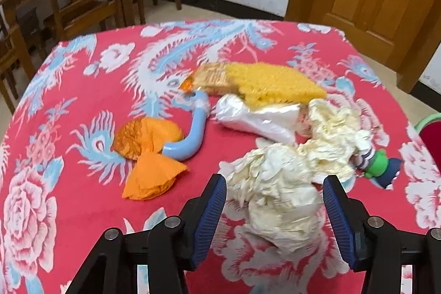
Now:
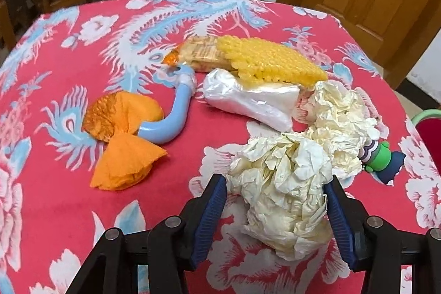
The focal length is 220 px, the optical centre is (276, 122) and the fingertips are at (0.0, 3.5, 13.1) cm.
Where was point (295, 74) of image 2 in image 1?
[294, 95]
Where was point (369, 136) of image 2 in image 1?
[358, 147]
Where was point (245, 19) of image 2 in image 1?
[252, 41]
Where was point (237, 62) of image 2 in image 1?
[244, 88]
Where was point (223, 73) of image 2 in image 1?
[232, 98]
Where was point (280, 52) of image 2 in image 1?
[281, 75]
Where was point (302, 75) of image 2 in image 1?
[302, 95]
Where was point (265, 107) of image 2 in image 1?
[270, 125]
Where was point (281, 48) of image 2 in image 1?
[284, 70]
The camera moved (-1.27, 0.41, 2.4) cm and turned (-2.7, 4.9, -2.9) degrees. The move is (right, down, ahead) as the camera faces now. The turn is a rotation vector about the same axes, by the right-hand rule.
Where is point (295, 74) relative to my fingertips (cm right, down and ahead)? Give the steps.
Match in image 1: (294, 95)
Lens distortion: small
Corrected for the turn = (294, 95) rotated by (2.7, -4.9, 2.9) degrees = (277, 85)
Shift in x = 277 − 295 = -18 px
Pixels from centre = 277 − 276 = 1 px
Depth = (focal length × move right − pixels from centre × move ahead) ÷ shift = (220 × (-1.27) − 1 × 2.4) ÷ (-18) = (-279.4 − 2.4) ÷ (-18) = -281.8 ÷ (-18) = 15.7 cm
Right of the camera = (x − centre x) × depth ÷ focal length = (295 − 276) × 15.7 ÷ 220 = 1.4 cm
Down from the camera = (y − centre y) × depth ÷ focal length = (74 − 122) × 15.7 ÷ 220 = -3.4 cm
From the fingertips = (right, down, depth) − fingertips = (1.4, -3.4, 15.7) − (0.0, 3.5, 13.1) = (1.4, -6.9, 2.6) cm
If I closed now, would that point be between the fingertips? no
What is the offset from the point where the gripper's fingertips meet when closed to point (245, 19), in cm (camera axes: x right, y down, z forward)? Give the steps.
Match in image 1: (252, 41)
Lens distortion: too large to triangulate
Depth by eye ≈ 27.3 cm
Right of the camera ≈ -4.3 cm
Down from the camera ≈ -14.1 cm
From the fingertips = (right, down, depth) − fingertips = (-4.3, -14.1, 27.3) − (0.0, 3.5, 13.1) = (-4.3, -17.6, 14.2) cm
If I closed now, would that point be between the fingertips? no
